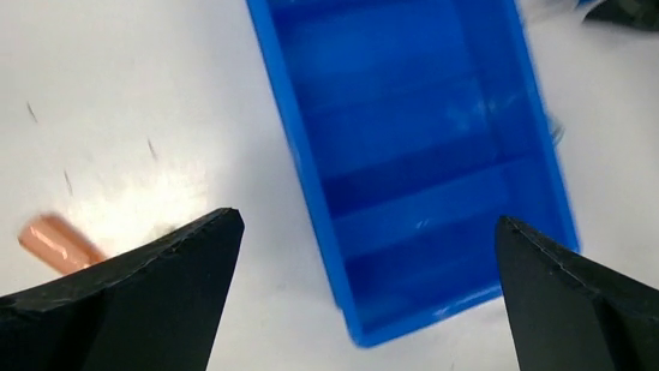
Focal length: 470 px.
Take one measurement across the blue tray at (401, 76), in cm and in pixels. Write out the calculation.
Physical size ≈ 19.6 cm
Edge pixels: (280, 115), (527, 50)
Size in the image = √((527 − 280)² + (115 − 50)²) = 255 px
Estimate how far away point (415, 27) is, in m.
0.428
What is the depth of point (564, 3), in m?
0.477
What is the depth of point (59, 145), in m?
0.354
